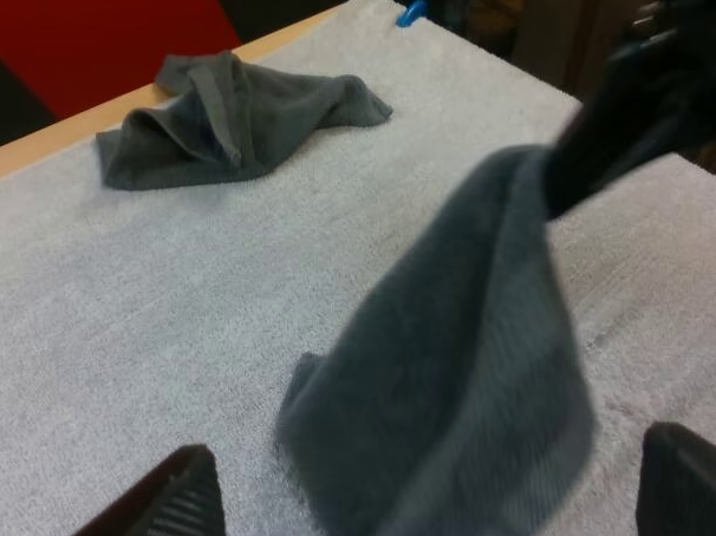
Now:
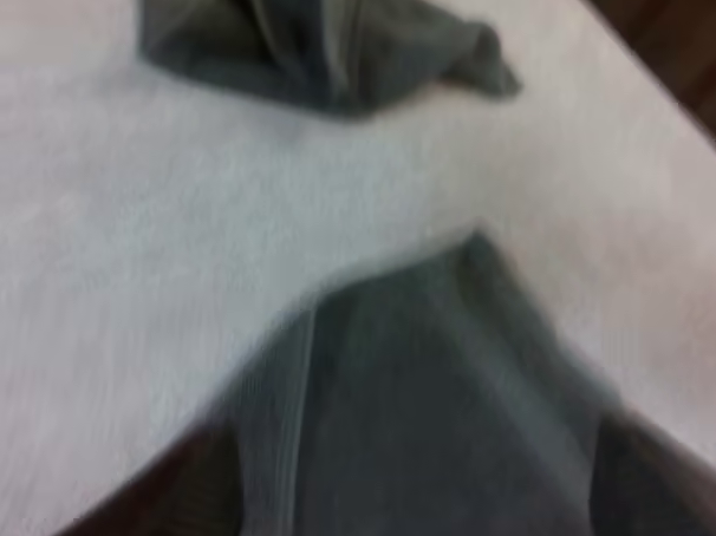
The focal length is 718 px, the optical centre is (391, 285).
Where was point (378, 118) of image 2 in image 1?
[279, 170]
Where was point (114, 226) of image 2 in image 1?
[102, 291]
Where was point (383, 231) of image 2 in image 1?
[289, 243]
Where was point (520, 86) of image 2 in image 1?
[390, 111]
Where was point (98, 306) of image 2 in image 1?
[99, 340]
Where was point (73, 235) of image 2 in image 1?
[78, 304]
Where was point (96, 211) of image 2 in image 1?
[90, 286]
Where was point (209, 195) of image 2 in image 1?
[162, 255]
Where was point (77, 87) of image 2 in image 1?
[68, 216]
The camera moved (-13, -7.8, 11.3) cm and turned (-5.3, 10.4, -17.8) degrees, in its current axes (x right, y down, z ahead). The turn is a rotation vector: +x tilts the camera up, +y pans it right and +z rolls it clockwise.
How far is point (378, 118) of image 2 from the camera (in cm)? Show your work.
Match in image 1: (279, 170)
Lens distortion: small
Corrected for the turn = (279, 170) rotated by (5.3, -10.4, 17.8) degrees = (193, 43)
Disparity in x = 193 - 378 = -185 px
Pixels from centre = 193 - 391 = -198 px
Depth = (focal length · move right - pixels from centre · move ahead) / disparity = (718 · (-13) - (-198) · 11.3) / (-185) = (-9334 - (-2237.4)) / (-185) = -7096.6 / (-185) = 38.4 cm
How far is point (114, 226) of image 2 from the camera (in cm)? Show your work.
Match in image 1: (102, 291)
Lens distortion: small
Corrected for the turn = (102, 291) rotated by (5.3, -10.4, 17.8) degrees = (-40, 103)
Disparity in x = -40 - 114 = -154 px
Pixels from centre = -40 - 391 = -431 px
Depth = (focal length · move right - pixels from centre · move ahead) / disparity = (718 · (-13) - (-431) · 11.3) / (-154) = (-9334 - (-4870.3)) / (-154) = -4463.7 / (-154) = 29.0 cm
